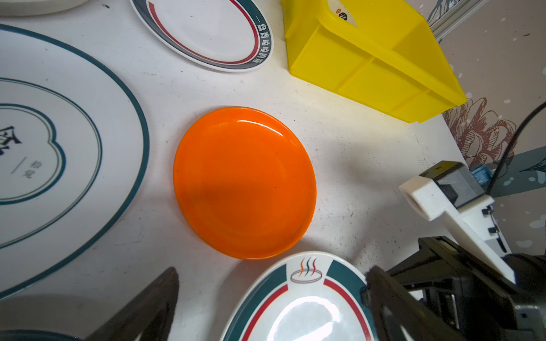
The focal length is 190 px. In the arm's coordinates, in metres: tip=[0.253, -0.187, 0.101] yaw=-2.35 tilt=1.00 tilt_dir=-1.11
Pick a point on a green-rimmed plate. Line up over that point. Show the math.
Green-rimmed plate: at (302, 302)
Spot straight below the gripper: (221, 273)
Gap right in the picture ≈ 0.081 m
Gap up in the picture ≈ -0.025 m
Picture right, in the arm's axes = (cos(yaw), sin(yaw)) = (cos(-2.35), sin(-2.35)) = (-0.703, -0.711)
Picture up, in the arm's axes = (-sin(yaw), cos(yaw)) = (0.711, -0.703)
Move = gap right × picture right + gap up × picture up = 0.081 × (-0.703, -0.711) + (-0.025) × (0.711, -0.703) = (-0.075, -0.040) m
Target = tip + move = (0.253, -0.187) + (-0.075, -0.040) = (0.178, -0.227) m
Length of the move = √((-0.075)² + (-0.040)²) = 0.085 m
Lined up already (within 0.02 m)? 0.085 ≥ 0.02, so no
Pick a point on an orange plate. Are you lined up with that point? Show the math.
Orange plate: at (245, 185)
Spot straight below the gripper: (221, 273)
Gap right in the picture ≈ 0.016 m
Gap up in the picture ≈ 0.076 m
Picture right, in the arm's axes = (cos(yaw), sin(yaw)) = (cos(-2.35), sin(-2.35)) = (-0.703, -0.711)
Picture up, in the arm's axes = (-sin(yaw), cos(yaw)) = (0.711, -0.703)
Move = gap right × picture right + gap up × picture up = 0.016 × (-0.703, -0.711) + 0.076 × (0.711, -0.703) = (0.043, -0.065) m
Target = tip + move = (0.253, -0.187) + (0.043, -0.065) = (0.296, -0.252) m
Length of the move = √(0.043² + (-0.065)²) = 0.078 m
Lined up (within 0.02 m)? 0.078 ≥ 0.02, so no
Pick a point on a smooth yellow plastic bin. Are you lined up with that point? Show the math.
Smooth yellow plastic bin: at (380, 63)
Spot straight below the gripper: (221, 273)
Gap right in the picture ≈ 0.189 m
Gap up in the picture ≈ 0.260 m
Picture right, in the arm's axes = (cos(yaw), sin(yaw)) = (cos(-2.35), sin(-2.35)) = (-0.703, -0.711)
Picture up, in the arm's axes = (-sin(yaw), cos(yaw)) = (0.711, -0.703)
Move = gap right × picture right + gap up × picture up = 0.189 × (-0.703, -0.711) + 0.260 × (0.711, -0.703) = (0.052, -0.317) m
Target = tip + move = (0.253, -0.187) + (0.052, -0.317) = (0.305, -0.504) m
Length of the move = √(0.052² + (-0.317)²) = 0.321 m
Lined up (within 0.02 m)? 0.321 ≥ 0.02, so no
